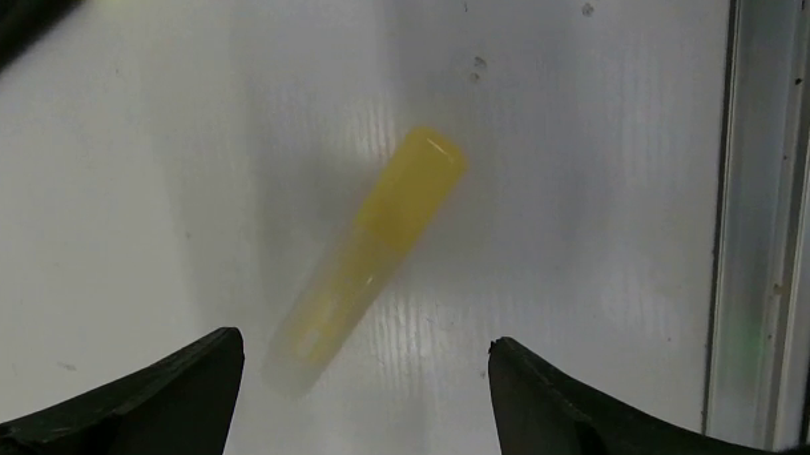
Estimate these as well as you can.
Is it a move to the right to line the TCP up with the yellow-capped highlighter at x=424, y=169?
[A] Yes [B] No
[A]
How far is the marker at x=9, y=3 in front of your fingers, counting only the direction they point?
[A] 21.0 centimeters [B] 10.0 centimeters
[B]
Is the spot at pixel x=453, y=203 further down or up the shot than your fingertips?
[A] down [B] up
[B]
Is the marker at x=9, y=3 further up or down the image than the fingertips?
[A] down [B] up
[B]
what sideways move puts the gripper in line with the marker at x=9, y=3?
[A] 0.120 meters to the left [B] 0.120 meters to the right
[A]
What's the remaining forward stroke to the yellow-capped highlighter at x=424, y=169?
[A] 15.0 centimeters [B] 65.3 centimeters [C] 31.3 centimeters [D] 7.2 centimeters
[D]
